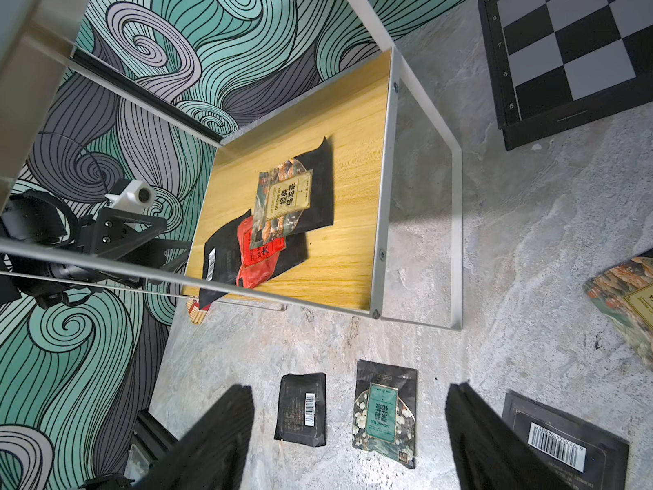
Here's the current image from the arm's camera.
I'd like the distance from the camera to the spot at (363, 382).
The depth is 335 mm.
Which is the far one, the spot at (74, 187) or the spot at (264, 415)?
The spot at (74, 187).
How far is the spot at (377, 160) from me, looking through this camera?
The spot at (377, 160) sits about 194 mm away.
Estimate the camera's range to the spot at (598, 57).
219 mm from the camera.
Tell me the distance from the viewpoint to the spot at (230, 257).
Depth: 289 mm.
Find the distance between the spot at (602, 125) and the camera.
Somewhere near 234 mm.
Can you measure the spot at (363, 382) to the spot at (377, 160)?
About 255 mm apart.
